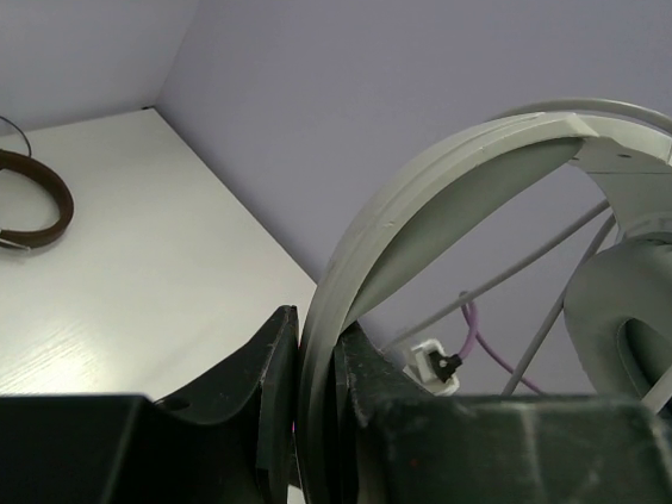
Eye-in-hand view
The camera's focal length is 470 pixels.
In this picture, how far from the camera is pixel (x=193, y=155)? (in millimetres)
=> Around 903 millimetres
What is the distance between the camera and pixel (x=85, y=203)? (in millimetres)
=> Around 697 millimetres
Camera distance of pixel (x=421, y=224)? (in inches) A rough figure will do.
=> Around 5 inches
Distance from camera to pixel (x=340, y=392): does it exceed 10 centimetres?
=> No
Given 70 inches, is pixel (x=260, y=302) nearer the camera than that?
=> Yes
